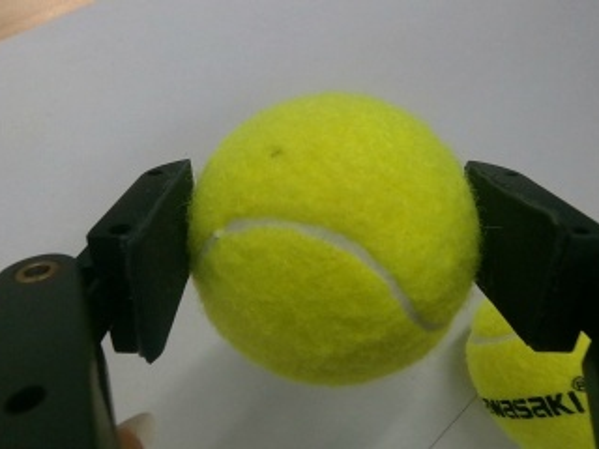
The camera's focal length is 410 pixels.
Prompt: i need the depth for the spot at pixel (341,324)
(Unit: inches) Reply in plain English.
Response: The depth of the spot at pixel (341,324) is 2.5 inches.

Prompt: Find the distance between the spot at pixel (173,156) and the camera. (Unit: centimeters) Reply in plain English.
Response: In this image, the depth of the spot at pixel (173,156) is roughly 20.0 centimeters.

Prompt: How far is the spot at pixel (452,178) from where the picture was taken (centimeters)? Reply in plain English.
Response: From the viewpoint of this photo, the spot at pixel (452,178) is 7.1 centimeters away.

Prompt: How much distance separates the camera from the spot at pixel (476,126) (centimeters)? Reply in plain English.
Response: Relative to the camera, the spot at pixel (476,126) sits at a depth of 22.3 centimeters.

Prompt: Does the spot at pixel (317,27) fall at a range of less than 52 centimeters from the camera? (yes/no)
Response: yes

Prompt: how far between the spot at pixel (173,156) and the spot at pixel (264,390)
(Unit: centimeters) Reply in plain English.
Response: Going straight from the spot at pixel (173,156) to the spot at pixel (264,390) covers 11.7 centimeters.

